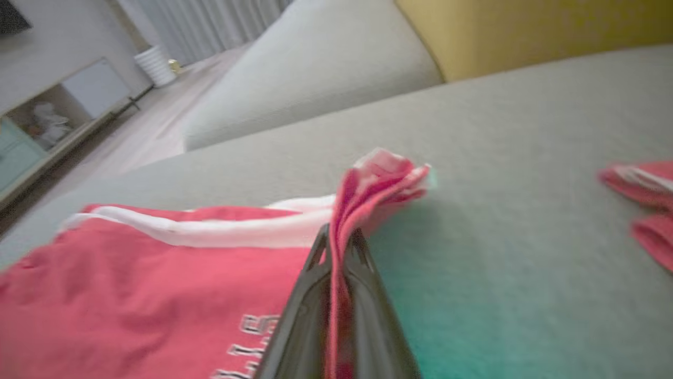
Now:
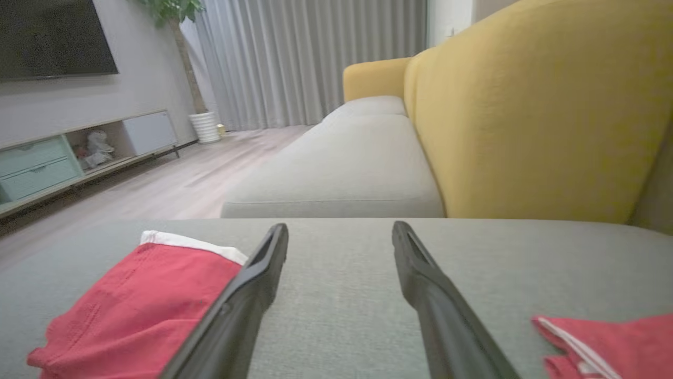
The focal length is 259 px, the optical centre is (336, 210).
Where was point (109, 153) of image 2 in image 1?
[65, 125]
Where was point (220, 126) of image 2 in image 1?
[172, 62]
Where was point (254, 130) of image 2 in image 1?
[211, 57]
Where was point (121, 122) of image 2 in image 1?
[60, 85]
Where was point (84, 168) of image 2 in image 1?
[45, 148]
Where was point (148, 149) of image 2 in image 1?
[103, 109]
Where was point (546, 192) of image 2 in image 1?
[574, 22]
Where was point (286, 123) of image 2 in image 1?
[244, 39]
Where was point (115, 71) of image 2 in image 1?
[26, 25]
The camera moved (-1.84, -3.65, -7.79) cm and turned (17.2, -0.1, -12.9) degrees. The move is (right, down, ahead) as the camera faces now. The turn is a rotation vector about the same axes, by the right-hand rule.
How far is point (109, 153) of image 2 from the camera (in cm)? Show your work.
Same point in image 1: (65, 125)
Lens distortion: too large to triangulate
Depth: about 224.5 cm
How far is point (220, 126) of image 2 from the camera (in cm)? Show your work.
Same point in image 1: (172, 62)
Lens distortion: small
Corrected for the turn = (172, 62) rotated by (-17.2, 0.1, 12.9) degrees = (218, 125)
Shift in x = 218 - 220 = -2 px, too small to triangulate
Depth: about 357.8 cm
